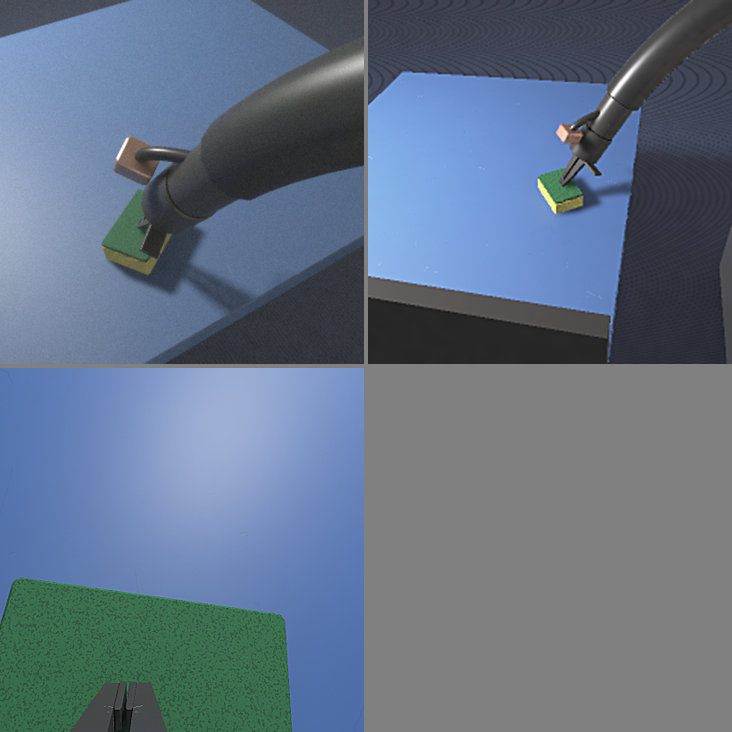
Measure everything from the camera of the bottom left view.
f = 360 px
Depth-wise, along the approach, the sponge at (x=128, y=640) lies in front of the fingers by 1.2 cm.
